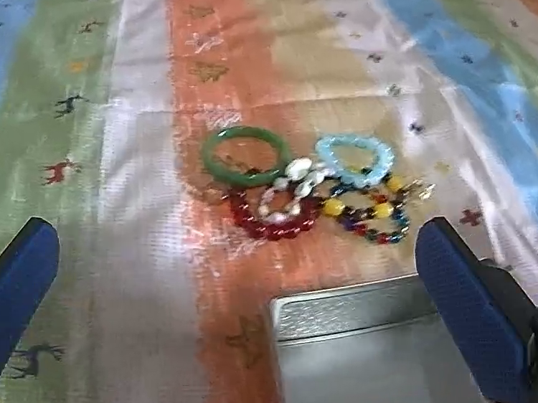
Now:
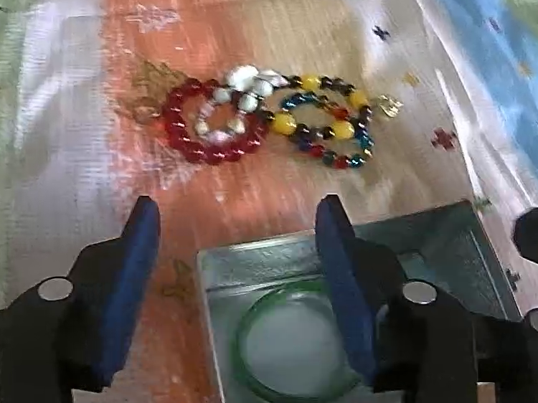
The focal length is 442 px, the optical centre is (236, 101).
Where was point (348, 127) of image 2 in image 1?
[387, 208]
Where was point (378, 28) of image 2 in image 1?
[413, 124]
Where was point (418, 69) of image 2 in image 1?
[448, 158]
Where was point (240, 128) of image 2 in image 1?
[296, 211]
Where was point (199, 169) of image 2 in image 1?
[261, 244]
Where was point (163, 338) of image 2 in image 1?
[228, 380]
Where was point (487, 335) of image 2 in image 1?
on the gripper
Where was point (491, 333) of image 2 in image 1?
on the gripper
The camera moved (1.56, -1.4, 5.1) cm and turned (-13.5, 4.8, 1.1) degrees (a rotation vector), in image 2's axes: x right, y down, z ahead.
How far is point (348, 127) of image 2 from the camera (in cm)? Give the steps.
Same point in image 1: (387, 208)
Lens distortion: too large to triangulate
Estimated depth ≈ 28.7 cm
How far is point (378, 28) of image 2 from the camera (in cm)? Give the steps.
Same point in image 1: (413, 124)
Lens distortion: too large to triangulate
Estimated depth ≈ 36.3 cm
